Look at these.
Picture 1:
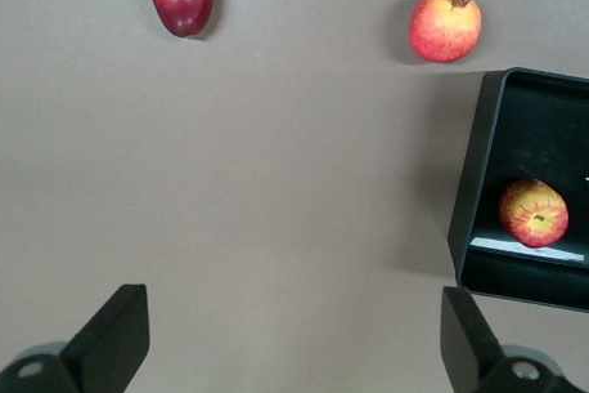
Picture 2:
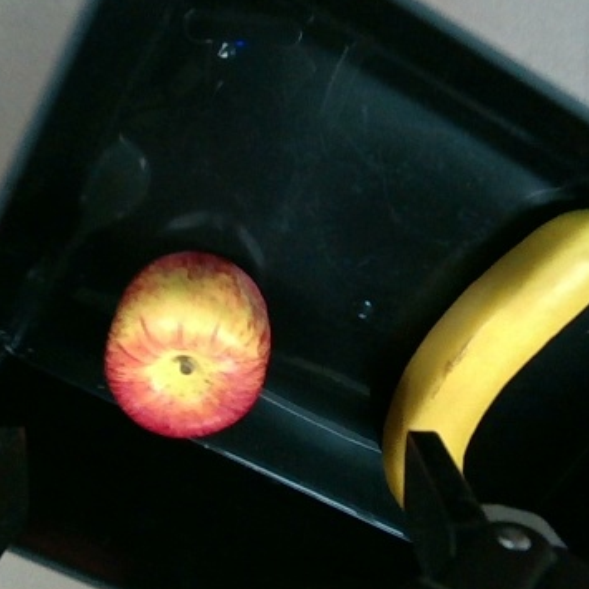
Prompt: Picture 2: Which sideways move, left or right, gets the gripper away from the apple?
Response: Right

